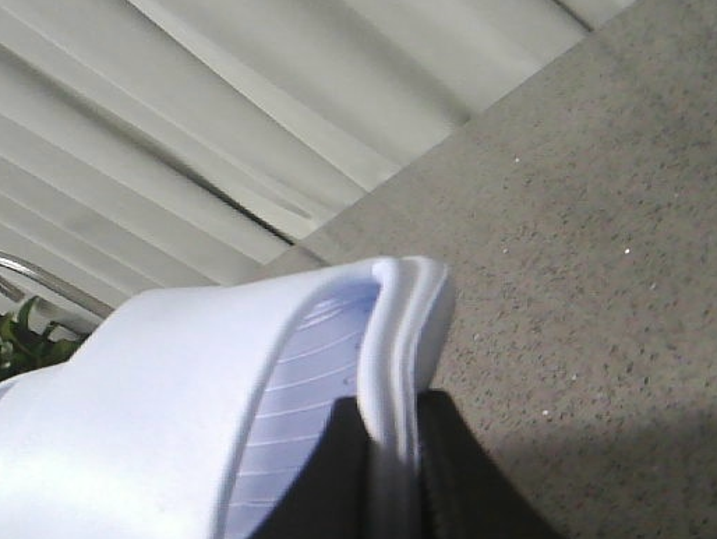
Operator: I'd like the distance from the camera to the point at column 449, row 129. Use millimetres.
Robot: roughly 747 millimetres
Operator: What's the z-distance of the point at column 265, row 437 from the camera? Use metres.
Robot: roughly 0.18 metres
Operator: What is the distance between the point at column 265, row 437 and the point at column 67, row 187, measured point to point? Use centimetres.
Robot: roughly 103 centimetres
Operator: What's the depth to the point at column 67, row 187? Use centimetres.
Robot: roughly 110 centimetres
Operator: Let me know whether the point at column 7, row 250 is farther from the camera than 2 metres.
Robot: no
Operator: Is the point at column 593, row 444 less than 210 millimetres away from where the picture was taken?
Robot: no
